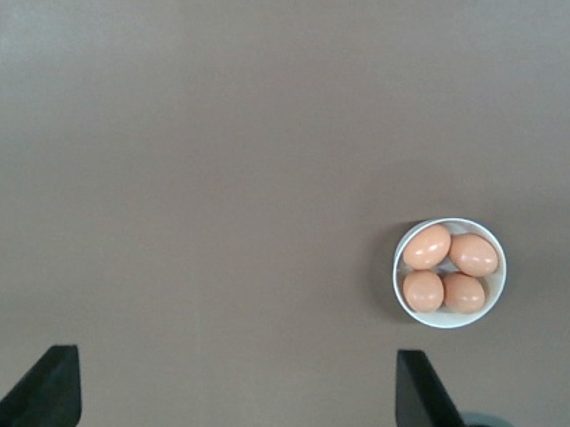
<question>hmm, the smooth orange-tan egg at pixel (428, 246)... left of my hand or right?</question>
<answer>Right</answer>
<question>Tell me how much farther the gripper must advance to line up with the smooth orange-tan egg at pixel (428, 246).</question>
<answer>39.1 cm</answer>
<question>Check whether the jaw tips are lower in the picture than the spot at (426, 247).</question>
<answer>Yes</answer>
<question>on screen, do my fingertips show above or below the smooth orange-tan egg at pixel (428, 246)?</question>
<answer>Below</answer>
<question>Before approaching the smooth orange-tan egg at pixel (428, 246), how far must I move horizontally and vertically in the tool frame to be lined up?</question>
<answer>17.1 cm to the right; 7.2 cm down</answer>
